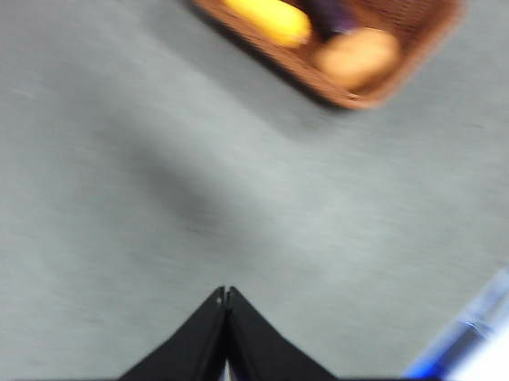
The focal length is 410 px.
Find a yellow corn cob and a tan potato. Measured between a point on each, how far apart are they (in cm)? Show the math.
Yellow corn cob: at (280, 22), depth ≈ 49.0 cm
Tan potato: at (357, 58), depth ≈ 47.7 cm
Difference in the image plane ≈ 9.9 cm
Depth difference = 49.0 − 47.7 = 1.3 cm
Distance = √(difference in the image plane² + depth difference²) = √(9.9² + 1.3²) = 10.0 cm
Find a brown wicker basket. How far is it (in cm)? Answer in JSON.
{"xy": [419, 23], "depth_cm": 50.6}
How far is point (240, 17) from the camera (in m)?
0.497
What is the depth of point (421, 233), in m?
0.437
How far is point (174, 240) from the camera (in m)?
0.469
